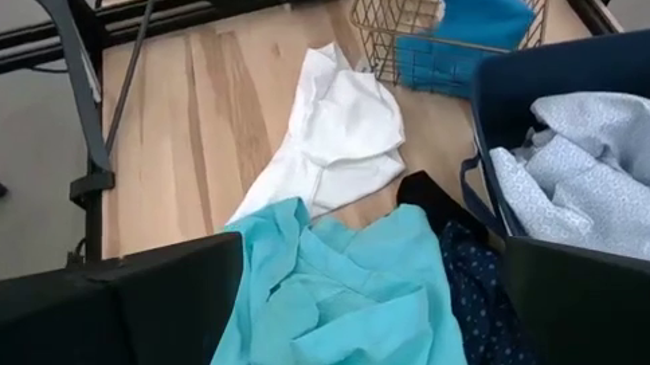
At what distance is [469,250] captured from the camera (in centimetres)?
40.8

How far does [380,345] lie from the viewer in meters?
0.328

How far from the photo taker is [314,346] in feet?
1.088

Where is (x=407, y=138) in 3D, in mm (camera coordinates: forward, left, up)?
(574, -110, 58)

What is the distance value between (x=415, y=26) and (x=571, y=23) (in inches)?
8.98

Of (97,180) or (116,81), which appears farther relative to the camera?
(116,81)

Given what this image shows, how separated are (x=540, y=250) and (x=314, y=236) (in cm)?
35.6

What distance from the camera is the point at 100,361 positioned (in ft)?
0.200

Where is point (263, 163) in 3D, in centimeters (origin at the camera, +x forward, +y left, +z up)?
(58.0, 8.1, 2.6)

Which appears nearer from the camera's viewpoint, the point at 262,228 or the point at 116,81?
the point at 262,228

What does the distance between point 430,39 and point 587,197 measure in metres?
0.254

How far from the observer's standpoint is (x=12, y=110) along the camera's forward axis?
1.739 metres

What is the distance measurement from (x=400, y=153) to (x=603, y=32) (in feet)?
1.124

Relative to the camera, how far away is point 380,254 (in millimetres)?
409

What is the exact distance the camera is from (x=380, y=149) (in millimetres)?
548

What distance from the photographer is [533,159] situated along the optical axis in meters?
0.430

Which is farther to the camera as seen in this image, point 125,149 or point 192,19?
point 192,19

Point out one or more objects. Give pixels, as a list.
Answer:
- turquoise cloth [332,311]
